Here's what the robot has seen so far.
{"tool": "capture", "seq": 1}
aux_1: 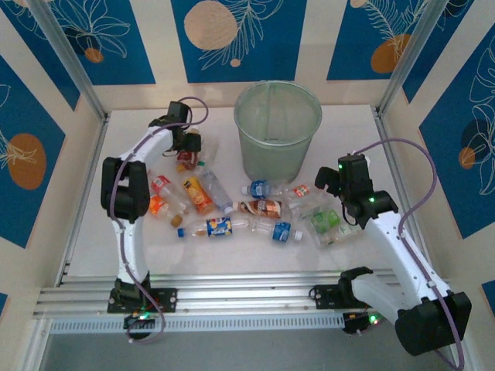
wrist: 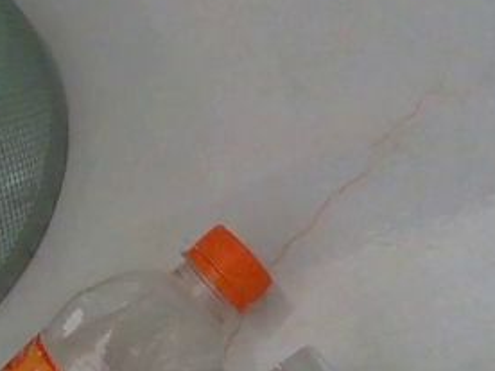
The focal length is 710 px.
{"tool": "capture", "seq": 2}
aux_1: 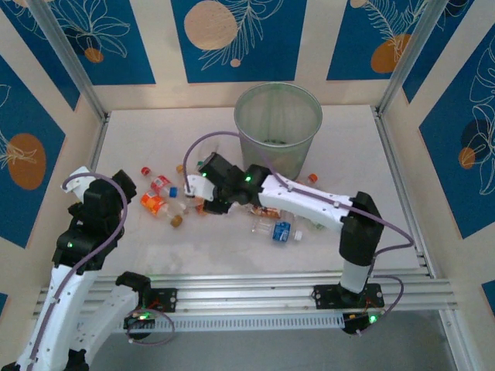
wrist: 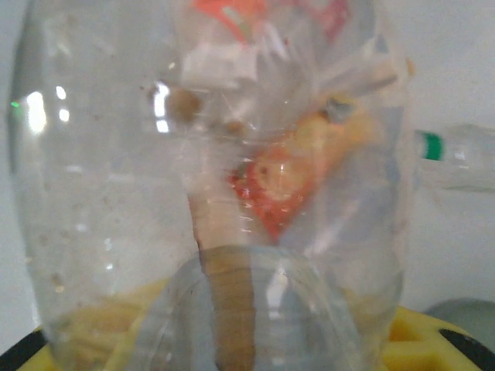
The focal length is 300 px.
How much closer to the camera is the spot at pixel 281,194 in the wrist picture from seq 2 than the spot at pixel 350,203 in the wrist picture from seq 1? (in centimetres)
7.5 cm
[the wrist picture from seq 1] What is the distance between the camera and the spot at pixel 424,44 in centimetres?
30.4 cm
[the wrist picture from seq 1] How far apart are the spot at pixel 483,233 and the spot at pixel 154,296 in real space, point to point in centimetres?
12.8 cm
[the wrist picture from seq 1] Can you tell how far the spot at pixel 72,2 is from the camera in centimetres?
34.8 cm
